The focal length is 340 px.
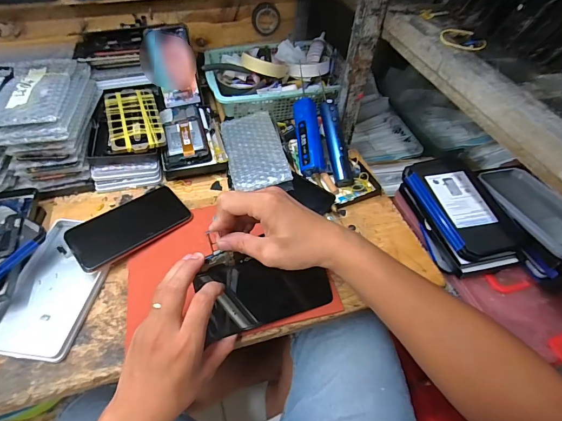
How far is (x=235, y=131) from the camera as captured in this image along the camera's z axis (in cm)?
58.8

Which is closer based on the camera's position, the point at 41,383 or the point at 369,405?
the point at 41,383

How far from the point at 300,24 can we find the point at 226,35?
152mm

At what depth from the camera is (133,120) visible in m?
0.54

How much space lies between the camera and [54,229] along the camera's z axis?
465 mm

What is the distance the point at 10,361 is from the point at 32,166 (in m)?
0.25

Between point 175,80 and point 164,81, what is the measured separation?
20 mm

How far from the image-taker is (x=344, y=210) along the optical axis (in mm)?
526

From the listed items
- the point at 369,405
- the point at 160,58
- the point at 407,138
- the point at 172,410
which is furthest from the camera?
the point at 407,138

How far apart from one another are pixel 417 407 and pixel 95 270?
2.067ft

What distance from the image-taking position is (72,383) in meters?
0.35

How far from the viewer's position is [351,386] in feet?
1.54

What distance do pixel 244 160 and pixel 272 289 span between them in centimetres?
67.9

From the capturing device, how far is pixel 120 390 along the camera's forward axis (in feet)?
1.06

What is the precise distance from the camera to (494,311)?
480mm

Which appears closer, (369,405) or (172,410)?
(172,410)

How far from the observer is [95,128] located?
0.54 metres

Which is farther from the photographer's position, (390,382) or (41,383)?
(390,382)

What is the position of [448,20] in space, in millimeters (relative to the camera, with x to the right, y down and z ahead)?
(206, -235, 427)

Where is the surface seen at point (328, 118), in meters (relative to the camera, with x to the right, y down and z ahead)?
(0.077, -0.152, 0.566)

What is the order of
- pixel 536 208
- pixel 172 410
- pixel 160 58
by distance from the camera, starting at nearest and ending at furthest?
1. pixel 172 410
2. pixel 536 208
3. pixel 160 58

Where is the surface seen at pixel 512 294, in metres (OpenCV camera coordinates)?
(0.320, 0.116, 0.487)

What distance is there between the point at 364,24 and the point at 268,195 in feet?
0.97
